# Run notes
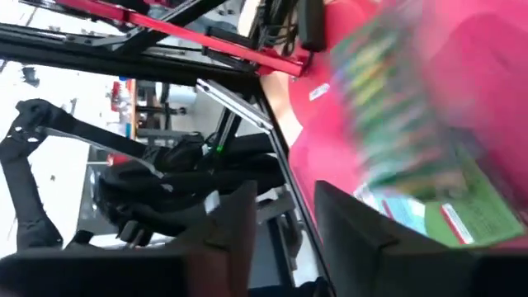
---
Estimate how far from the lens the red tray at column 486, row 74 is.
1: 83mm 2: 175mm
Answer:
2
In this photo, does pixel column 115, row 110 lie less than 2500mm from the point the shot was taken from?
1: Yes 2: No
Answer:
2
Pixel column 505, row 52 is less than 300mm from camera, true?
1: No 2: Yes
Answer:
2
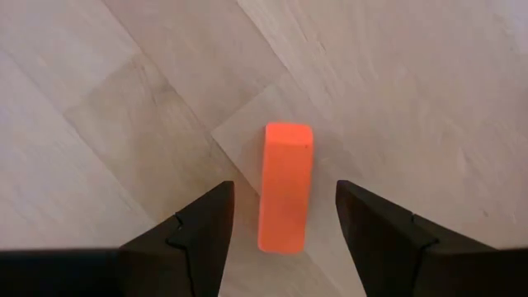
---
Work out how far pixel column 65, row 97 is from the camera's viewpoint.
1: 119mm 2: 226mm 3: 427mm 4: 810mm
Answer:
1
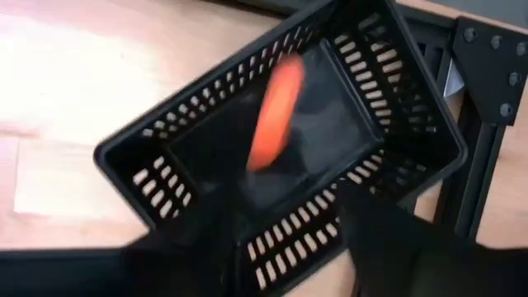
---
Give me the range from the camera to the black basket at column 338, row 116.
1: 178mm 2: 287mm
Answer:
1
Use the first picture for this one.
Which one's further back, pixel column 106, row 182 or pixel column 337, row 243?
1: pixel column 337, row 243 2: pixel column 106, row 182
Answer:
2
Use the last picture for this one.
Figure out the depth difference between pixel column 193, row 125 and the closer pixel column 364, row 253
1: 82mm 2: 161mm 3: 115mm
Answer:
1
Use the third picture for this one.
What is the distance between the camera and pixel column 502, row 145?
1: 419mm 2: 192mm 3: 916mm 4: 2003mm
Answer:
2
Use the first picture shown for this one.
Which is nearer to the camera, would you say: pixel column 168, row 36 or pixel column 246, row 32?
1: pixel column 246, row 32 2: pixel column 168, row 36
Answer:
2
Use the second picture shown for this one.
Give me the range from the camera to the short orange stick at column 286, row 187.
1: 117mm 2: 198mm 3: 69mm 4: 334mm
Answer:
1
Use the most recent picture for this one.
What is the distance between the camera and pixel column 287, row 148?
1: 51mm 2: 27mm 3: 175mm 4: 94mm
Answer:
3
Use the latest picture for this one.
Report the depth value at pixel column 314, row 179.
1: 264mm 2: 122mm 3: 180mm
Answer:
3
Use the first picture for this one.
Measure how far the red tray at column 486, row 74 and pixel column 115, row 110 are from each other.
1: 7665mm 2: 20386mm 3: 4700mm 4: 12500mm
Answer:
3
